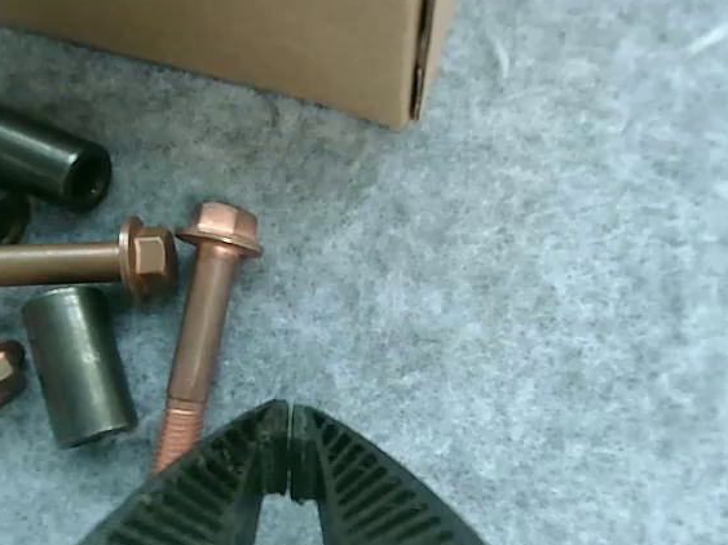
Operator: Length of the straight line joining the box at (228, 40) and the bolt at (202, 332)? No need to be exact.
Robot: About 7 cm.
